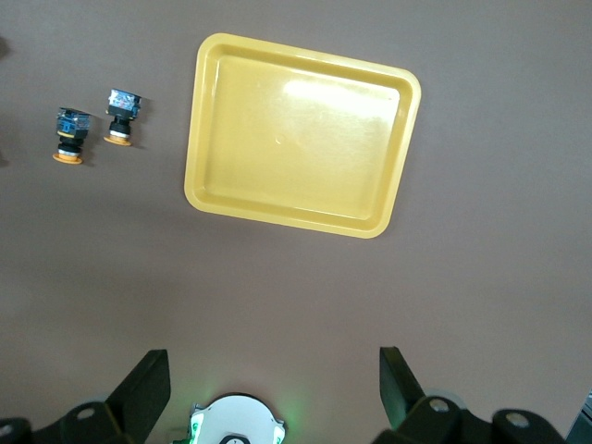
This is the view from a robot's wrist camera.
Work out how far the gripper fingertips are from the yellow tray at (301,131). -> About 44.9 cm.
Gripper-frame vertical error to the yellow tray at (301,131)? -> Up 15.6 cm.
